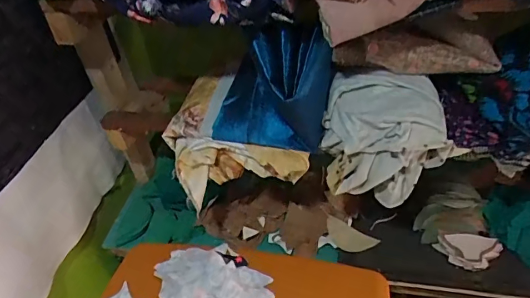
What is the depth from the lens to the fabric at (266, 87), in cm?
66.4
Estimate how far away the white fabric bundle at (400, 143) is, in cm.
68.9
